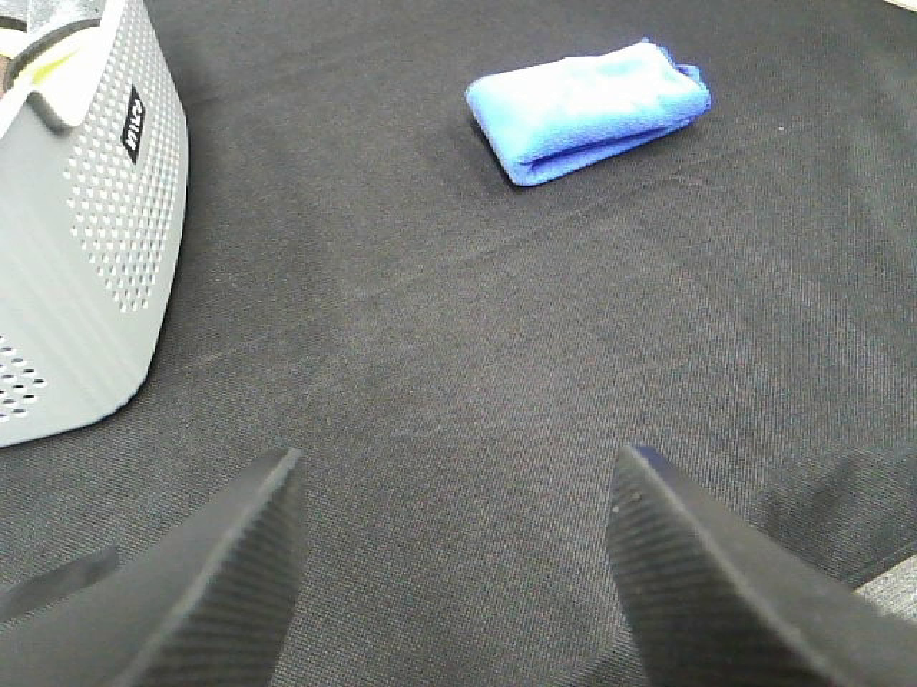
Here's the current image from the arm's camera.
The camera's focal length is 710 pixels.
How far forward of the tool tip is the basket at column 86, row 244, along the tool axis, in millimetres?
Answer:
266 millimetres.
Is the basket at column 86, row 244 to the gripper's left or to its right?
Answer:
Left.
